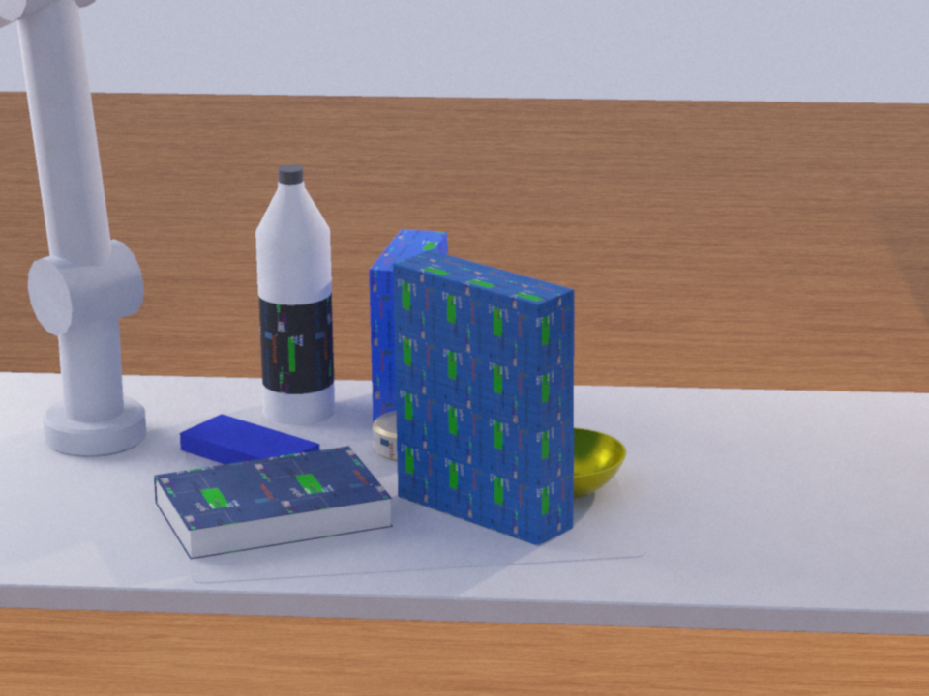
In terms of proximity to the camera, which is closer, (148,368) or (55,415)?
(55,415)

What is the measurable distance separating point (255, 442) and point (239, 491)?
0.544 ft

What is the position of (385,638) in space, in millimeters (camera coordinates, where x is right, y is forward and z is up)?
(-132, 4423, -486)

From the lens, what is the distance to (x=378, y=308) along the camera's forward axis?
3.121 m

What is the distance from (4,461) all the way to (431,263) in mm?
591

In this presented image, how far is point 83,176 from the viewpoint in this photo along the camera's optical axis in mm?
3036

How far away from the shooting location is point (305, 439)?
10.154 ft

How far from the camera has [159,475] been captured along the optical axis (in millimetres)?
2975

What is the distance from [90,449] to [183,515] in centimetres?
27.9

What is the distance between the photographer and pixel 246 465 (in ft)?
9.834

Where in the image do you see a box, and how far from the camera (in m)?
[240, 441], 3.092 m

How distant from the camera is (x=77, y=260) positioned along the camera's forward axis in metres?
3.055

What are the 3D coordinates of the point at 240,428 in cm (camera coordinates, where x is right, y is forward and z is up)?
(-26.5, 312.7, -9.5)

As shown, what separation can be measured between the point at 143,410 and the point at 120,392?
41 millimetres

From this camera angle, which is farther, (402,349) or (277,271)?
(277,271)

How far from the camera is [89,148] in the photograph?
3.037 m

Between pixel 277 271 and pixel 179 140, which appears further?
pixel 179 140

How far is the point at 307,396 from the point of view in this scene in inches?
125.57
